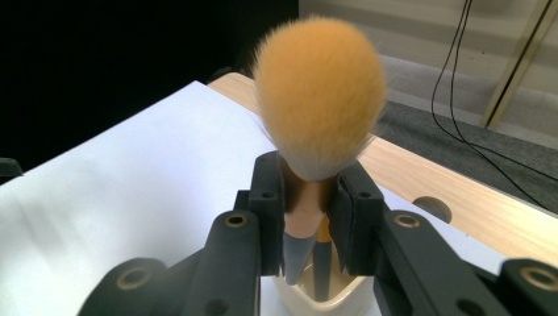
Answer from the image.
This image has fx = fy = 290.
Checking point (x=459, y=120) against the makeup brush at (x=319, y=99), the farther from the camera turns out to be point (x=459, y=120).
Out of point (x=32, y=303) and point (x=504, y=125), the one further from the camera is point (x=504, y=125).
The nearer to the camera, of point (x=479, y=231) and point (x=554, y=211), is point (x=479, y=231).
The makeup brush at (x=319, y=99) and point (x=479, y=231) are 38.8 cm apart.
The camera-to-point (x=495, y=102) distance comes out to 124.4 cm.
